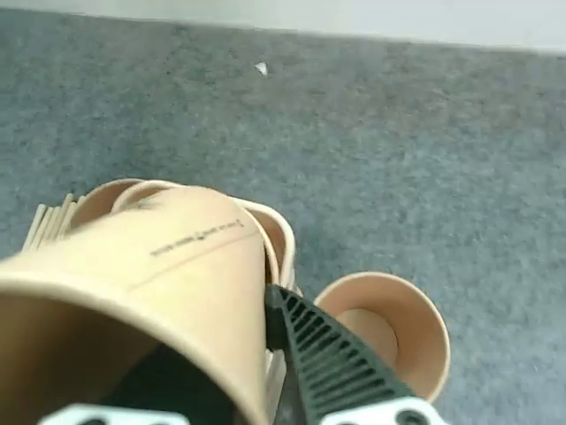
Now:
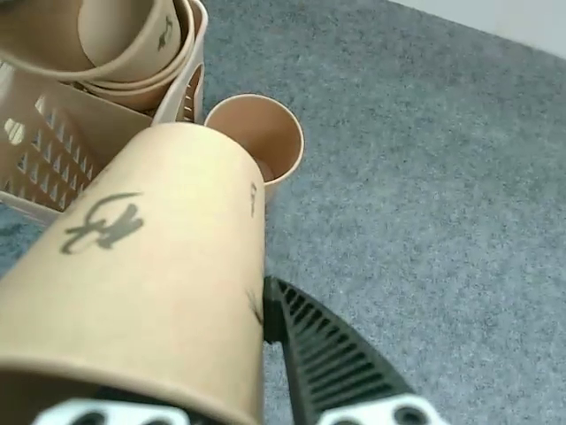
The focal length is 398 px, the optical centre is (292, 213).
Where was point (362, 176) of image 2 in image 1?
[518, 315]
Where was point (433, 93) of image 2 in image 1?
out of view
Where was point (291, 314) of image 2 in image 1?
on the gripper
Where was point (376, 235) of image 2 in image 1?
[552, 406]
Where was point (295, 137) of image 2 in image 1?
[432, 325]
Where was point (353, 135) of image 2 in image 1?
[494, 252]
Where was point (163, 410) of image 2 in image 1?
on the gripper
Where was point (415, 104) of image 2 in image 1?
out of view
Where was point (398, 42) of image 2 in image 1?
[536, 103]
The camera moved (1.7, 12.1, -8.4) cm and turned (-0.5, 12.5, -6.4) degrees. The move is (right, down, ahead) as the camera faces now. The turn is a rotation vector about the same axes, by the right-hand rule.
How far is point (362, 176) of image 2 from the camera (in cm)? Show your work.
Same point in image 1: (518, 315)
Lens distortion: small
Without the rotation = (518, 315) rotated by (0.5, -12.5, 6.4) degrees = (403, 320)
Shift in y = 320 - 176 = 144 px
Pixels from centre = 320 - 213 = 107 px
Depth = (focal length · move down - pixels from centre · move ahead) / shift = (398 · 12.1 - 107 · (-8.4)) / 144 = (4815.8 - (-898.8)) / 144 = 5714.6 / 144 = 39.7 cm
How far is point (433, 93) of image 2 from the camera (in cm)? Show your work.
Same point in image 1: out of view, so can't triangulate
Depth ≈ 45.5 cm
